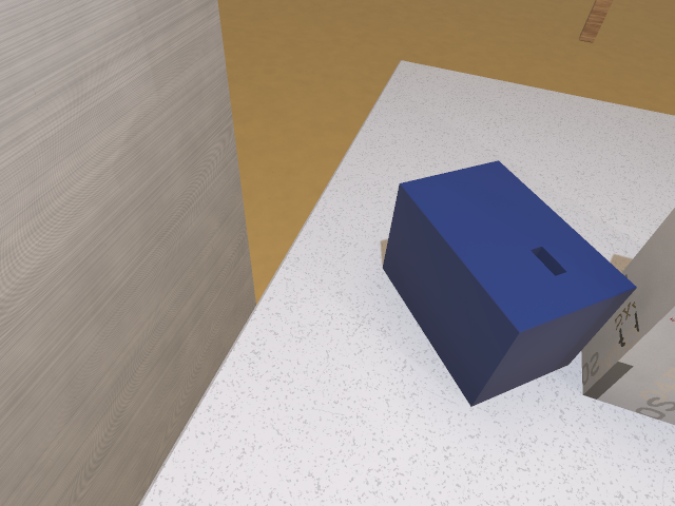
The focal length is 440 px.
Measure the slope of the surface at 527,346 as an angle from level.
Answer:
About 90°
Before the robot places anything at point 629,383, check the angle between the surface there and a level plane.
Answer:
About 90°
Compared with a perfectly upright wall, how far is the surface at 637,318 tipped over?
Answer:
About 0°
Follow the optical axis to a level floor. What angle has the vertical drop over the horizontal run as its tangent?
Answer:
About 47°
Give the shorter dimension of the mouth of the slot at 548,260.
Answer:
About 7 millimetres
